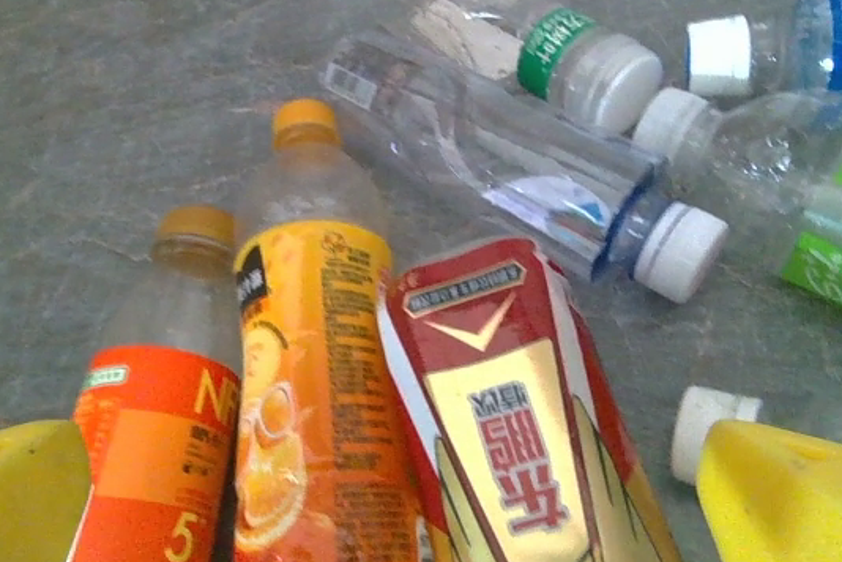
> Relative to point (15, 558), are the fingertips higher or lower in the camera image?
The fingertips are higher in the camera image.
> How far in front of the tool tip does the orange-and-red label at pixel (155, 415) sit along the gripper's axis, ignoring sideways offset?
Around 9.0 cm forward.
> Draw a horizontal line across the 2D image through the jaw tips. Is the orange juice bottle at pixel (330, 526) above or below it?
In the 2D image, the orange juice bottle at pixel (330, 526) is below the jaw tips.
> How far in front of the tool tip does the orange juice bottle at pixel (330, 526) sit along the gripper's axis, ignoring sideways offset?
Around 4.5 cm forward.
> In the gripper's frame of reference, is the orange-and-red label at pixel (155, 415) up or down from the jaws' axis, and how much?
Shift 8.0 cm down.
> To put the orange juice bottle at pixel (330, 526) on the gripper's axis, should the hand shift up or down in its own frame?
You'd move down.
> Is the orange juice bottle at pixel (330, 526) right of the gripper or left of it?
left
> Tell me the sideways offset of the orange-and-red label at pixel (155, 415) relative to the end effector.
From here, 8.1 cm to the left.
